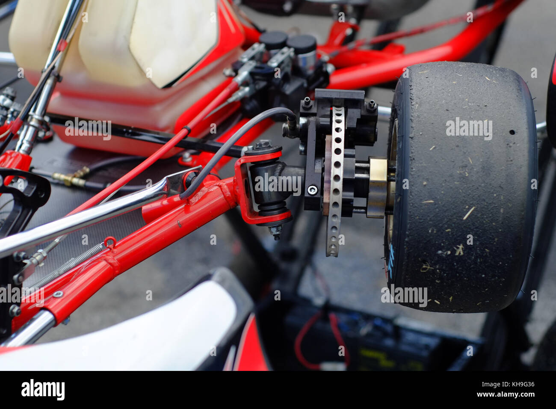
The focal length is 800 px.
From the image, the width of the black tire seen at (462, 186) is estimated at 0.14 m.
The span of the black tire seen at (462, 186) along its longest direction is 0.25 m.
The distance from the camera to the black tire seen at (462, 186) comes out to 0.81 m.
